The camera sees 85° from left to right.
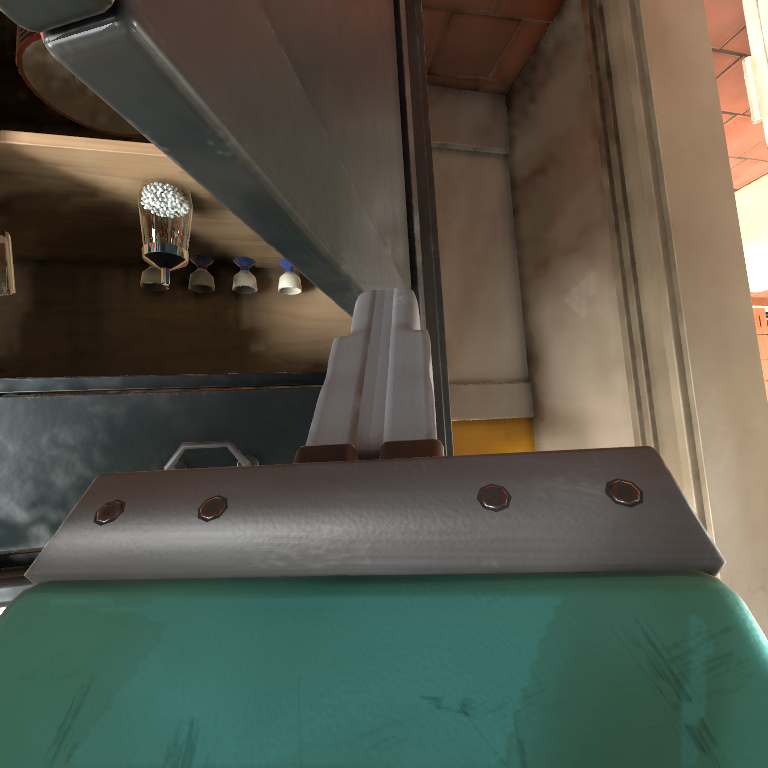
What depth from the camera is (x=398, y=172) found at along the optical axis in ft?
1.39

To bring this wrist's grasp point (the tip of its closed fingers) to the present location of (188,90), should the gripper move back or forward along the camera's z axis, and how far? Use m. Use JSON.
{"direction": "back", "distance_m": 0.069}

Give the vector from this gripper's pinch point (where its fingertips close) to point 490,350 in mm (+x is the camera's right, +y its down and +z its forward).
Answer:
(243, -55, 812)

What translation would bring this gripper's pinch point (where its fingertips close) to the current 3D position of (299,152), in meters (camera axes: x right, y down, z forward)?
(-0.030, -0.054, -0.014)

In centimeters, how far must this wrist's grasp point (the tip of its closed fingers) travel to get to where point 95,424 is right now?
39.2

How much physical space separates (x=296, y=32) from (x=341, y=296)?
0.11 metres

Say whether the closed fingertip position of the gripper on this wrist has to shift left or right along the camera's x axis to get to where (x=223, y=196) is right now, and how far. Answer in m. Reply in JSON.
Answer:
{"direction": "left", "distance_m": 0.048}

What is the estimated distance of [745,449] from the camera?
22.87 inches

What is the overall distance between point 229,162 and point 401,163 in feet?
1.31

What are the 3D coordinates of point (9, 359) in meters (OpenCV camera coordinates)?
(-0.649, -0.042, 0.727)

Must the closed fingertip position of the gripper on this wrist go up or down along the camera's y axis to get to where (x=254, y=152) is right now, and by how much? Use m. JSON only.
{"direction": "up", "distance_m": 0.037}

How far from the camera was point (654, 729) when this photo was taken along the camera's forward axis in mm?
38

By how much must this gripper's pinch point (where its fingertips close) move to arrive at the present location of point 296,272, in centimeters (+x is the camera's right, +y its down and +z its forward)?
(-18.1, -20.6, 70.3)

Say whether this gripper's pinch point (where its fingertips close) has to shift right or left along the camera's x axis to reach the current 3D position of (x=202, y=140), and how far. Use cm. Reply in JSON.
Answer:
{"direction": "left", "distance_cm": 4.4}

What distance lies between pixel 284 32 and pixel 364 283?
0.10 metres

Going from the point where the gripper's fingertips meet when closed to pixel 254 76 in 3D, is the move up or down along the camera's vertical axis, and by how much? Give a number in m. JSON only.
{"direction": "up", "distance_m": 0.059}

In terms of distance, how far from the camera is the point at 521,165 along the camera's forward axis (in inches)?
38.66

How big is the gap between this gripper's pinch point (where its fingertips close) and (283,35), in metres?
0.11

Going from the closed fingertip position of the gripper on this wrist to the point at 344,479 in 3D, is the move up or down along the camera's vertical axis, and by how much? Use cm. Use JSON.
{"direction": "down", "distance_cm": 3.7}

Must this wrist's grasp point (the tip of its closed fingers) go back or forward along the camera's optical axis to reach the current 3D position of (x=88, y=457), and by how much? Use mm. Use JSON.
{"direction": "forward", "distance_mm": 256}
